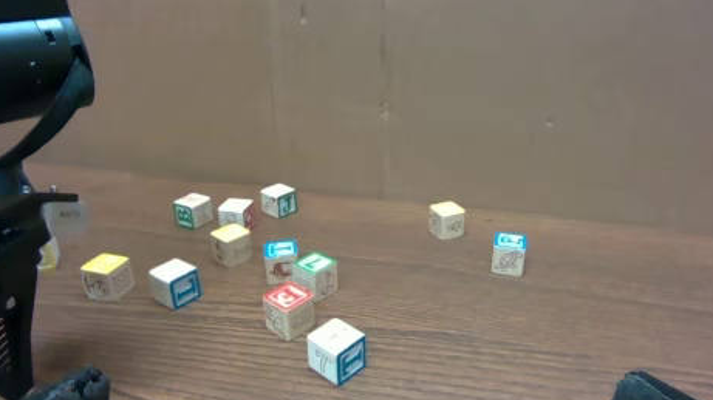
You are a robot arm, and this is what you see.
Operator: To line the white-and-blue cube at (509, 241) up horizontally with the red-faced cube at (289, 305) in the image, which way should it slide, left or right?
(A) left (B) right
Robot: (A)
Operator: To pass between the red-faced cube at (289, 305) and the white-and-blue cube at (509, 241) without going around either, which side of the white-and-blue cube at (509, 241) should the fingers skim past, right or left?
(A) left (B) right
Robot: (A)
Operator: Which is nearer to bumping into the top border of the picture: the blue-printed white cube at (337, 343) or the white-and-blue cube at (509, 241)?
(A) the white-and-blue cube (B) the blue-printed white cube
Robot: (A)
